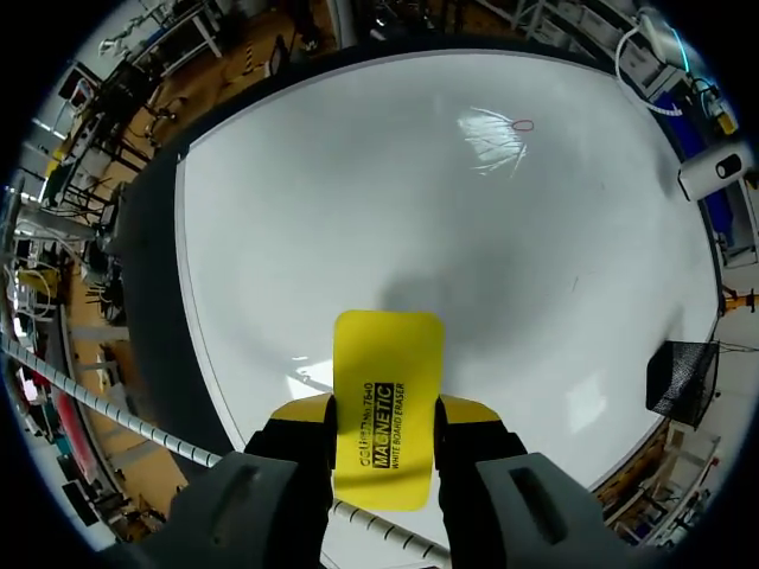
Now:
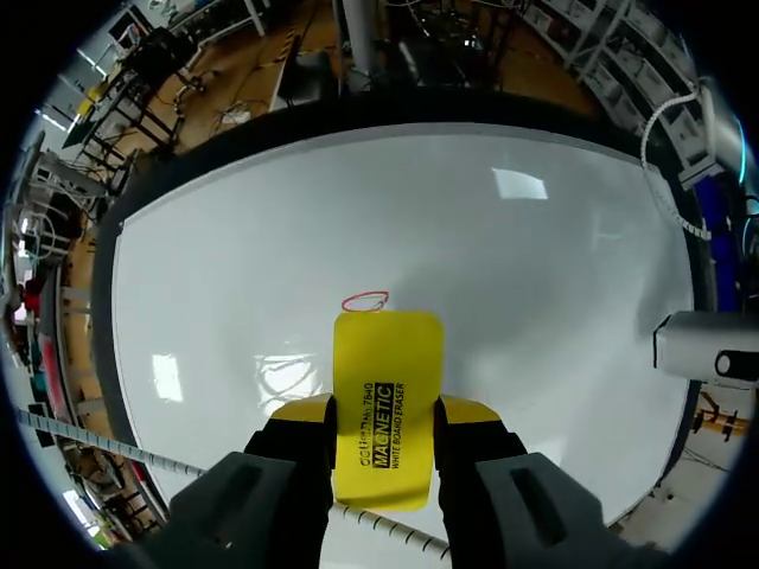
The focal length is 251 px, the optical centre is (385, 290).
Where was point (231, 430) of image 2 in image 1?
[451, 261]
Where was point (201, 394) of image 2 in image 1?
[394, 234]
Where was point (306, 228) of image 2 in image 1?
[462, 89]
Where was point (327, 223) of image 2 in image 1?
[475, 88]
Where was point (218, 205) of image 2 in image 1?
[363, 83]
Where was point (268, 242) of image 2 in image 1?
[436, 96]
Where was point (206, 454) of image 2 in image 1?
hidden
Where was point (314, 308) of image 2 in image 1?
[496, 128]
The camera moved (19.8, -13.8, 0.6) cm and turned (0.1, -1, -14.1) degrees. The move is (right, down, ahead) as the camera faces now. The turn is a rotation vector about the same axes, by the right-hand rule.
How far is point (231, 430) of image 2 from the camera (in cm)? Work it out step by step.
Match in image 1: (451, 261)
Lens distortion: too large to triangulate
Estimated depth ~ 17.2 cm
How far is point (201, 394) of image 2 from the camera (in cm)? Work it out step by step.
Match in image 1: (394, 234)
Lens distortion: too large to triangulate
Estimated depth ~ 17.7 cm
